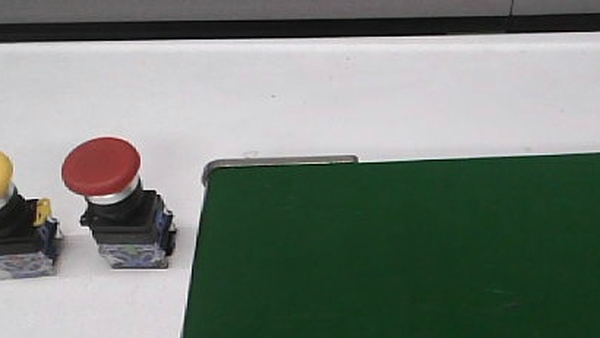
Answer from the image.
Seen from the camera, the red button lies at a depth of 362 mm.
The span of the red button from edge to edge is 37 mm.
